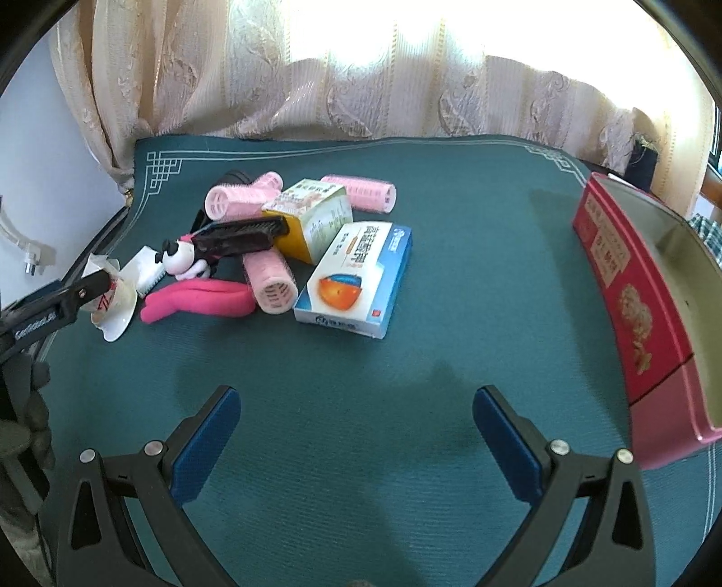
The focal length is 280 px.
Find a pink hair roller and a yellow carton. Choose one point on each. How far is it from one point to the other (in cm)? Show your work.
Pink hair roller: at (271, 282), depth ≈ 16.5 cm
Yellow carton: at (317, 208), depth ≈ 18.3 cm
Gap in the image plane ≈ 5.9 cm
Depth gap = 18.3 - 16.5 = 1.8 cm
Distance = sqrt(gap in the image plane^2 + depth gap^2) = sqrt(5.9^2 + 1.8^2) = 6.2 cm
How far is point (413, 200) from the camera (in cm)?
25.0
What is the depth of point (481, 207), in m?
0.231
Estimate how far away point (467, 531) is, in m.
0.087
